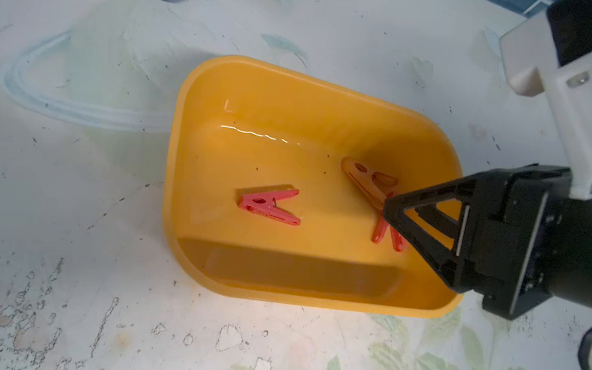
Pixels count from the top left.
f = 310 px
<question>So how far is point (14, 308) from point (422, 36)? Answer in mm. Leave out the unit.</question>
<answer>512</answer>
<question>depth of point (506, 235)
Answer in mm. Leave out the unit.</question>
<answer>160</answer>
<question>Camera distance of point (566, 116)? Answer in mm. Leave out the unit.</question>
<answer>163</answer>
